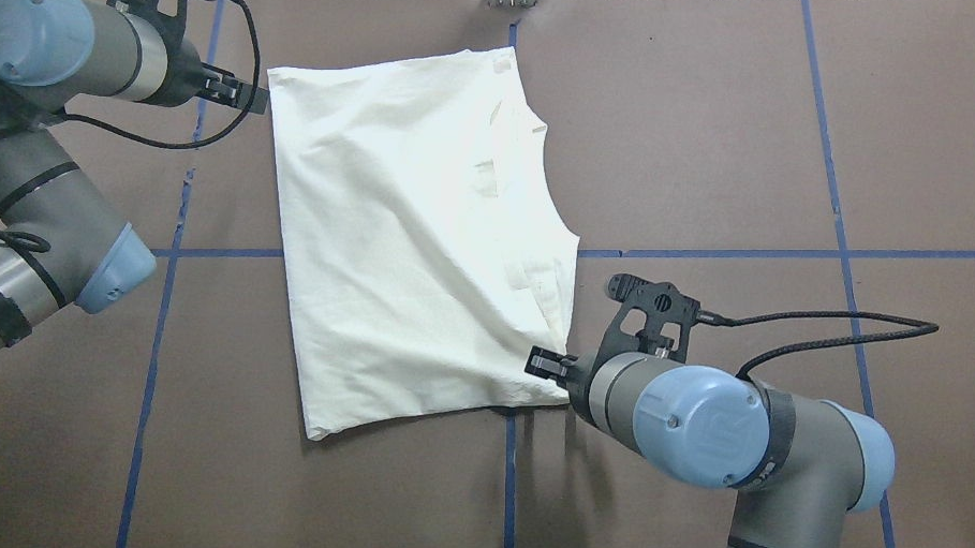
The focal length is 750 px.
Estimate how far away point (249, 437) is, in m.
0.817
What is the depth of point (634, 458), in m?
0.815
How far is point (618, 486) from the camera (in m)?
0.798
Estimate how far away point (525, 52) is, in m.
1.001
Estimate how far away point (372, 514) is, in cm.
78.9
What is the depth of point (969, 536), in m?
0.791
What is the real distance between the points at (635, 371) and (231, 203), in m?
0.608
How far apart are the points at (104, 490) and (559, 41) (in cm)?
78.1
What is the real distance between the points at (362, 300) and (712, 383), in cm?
49.4
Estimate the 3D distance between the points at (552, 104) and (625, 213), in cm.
18.3
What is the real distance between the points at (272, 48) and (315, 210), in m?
0.270
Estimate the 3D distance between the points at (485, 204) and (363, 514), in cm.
39.0
